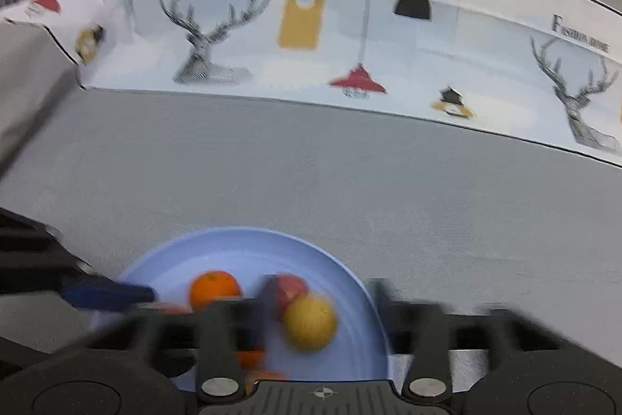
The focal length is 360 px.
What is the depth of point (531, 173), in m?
0.367
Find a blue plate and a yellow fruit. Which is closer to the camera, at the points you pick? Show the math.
Blue plate: at (250, 255), depth ≈ 26.1 cm
Yellow fruit: at (310, 321), depth ≈ 21.4 cm
Comparison: 21.4 < 26.1
Answer: yellow fruit
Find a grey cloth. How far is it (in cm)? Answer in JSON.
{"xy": [470, 219], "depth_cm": 31.3}
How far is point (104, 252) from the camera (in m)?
0.264
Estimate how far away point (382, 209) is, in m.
0.317
